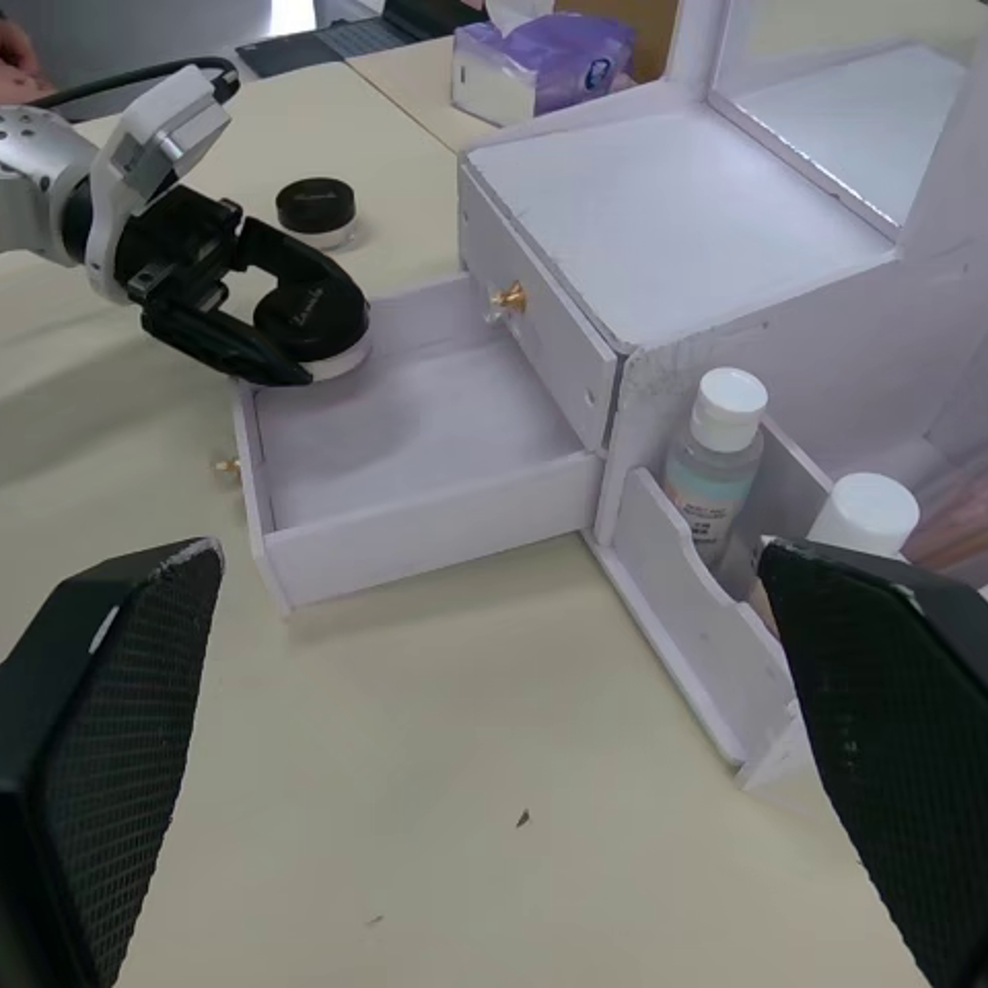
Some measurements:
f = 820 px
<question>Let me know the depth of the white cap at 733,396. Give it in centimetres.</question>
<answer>Depth: 26.5 centimetres.</answer>
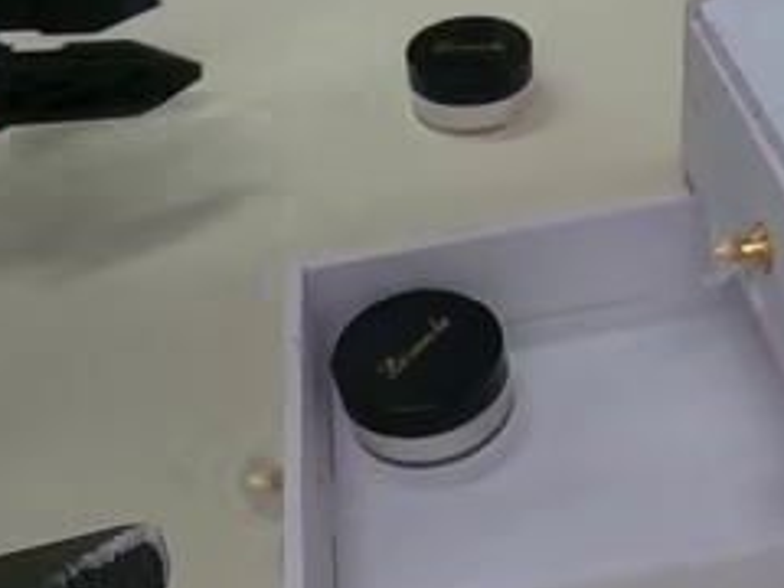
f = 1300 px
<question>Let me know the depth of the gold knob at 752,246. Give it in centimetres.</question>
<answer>Depth: 32.3 centimetres.</answer>
